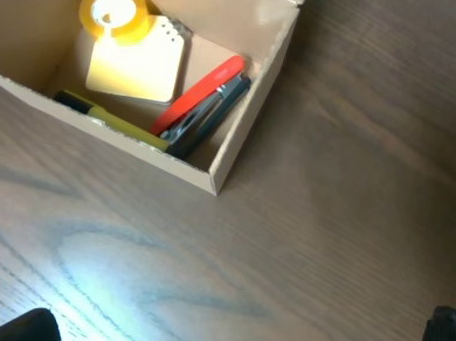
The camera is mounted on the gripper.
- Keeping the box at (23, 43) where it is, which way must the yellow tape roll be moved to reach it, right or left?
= left
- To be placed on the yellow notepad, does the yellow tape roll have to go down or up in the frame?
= down
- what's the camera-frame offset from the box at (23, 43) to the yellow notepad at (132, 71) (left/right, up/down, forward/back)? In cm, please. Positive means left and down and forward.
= [-7, 1, 4]
